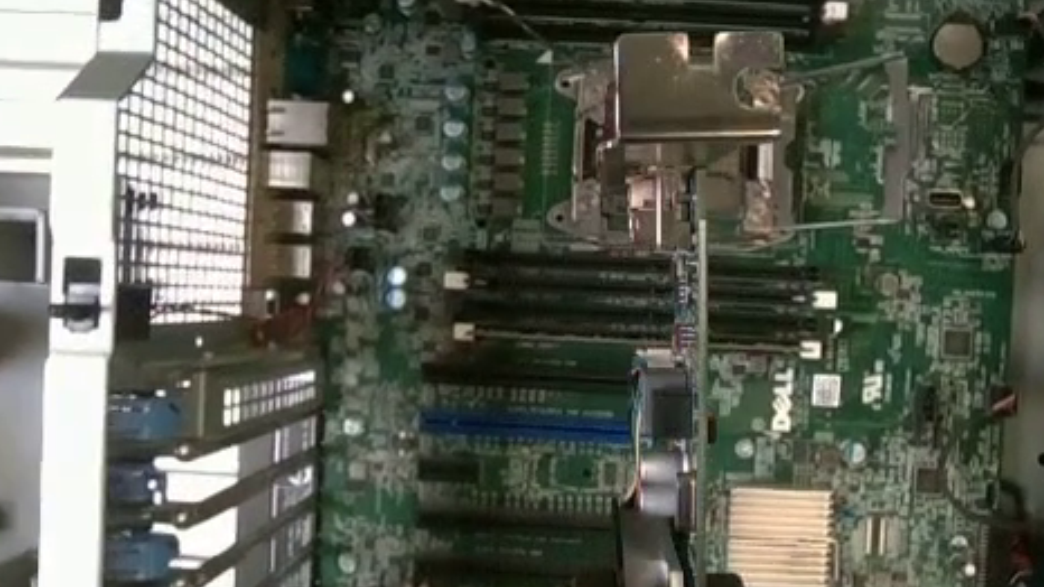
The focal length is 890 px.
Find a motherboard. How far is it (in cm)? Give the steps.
Position in the image: (491, 301)
Edges: (317, 307), (1012, 298)
Size in pixels = √((1012 − 317)² + (307 − 298)²) = 695 px
Real size ≈ 28.8 cm
Distance = focal length × real size / size in pixels = 890 × 28.8 / 695 = 36.9 cm
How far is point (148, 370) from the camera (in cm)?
25.9
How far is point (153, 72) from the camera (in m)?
0.255
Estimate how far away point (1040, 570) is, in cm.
36.7
